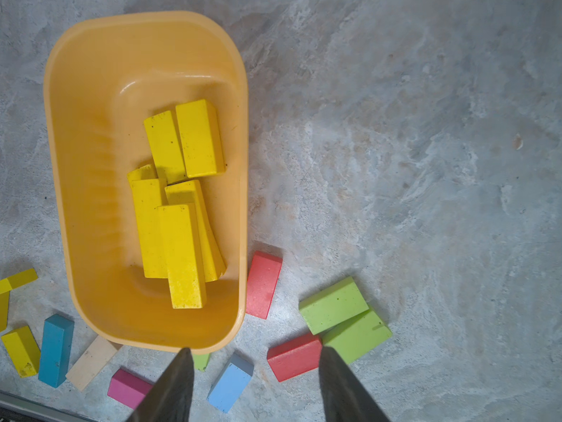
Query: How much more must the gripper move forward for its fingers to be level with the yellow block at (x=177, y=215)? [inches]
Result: 4.8 in
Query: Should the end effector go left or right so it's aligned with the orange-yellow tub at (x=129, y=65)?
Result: left
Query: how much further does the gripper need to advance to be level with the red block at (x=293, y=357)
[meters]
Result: 0.101 m
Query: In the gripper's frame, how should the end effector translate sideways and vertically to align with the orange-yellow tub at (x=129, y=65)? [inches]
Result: left 4.7 in, then up 4.1 in
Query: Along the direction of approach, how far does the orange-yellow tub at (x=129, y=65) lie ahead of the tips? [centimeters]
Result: 18.8 cm
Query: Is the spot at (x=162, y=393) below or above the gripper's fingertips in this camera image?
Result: below
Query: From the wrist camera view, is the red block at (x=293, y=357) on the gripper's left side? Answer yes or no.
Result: no
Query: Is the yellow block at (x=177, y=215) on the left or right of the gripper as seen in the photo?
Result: left
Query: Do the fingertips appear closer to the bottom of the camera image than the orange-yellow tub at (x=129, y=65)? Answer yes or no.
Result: yes
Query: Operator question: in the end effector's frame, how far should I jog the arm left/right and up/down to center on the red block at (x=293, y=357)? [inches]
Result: right 1.4 in, then down 5.7 in
